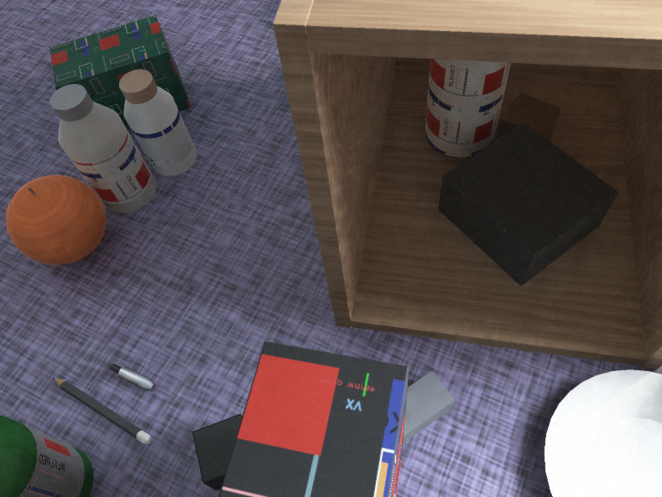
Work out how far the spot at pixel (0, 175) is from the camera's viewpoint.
Close to 59 centimetres.
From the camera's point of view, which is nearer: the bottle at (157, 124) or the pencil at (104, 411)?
The pencil is nearer.
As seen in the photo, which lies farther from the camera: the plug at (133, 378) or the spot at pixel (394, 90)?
The spot at pixel (394, 90), I'd say.
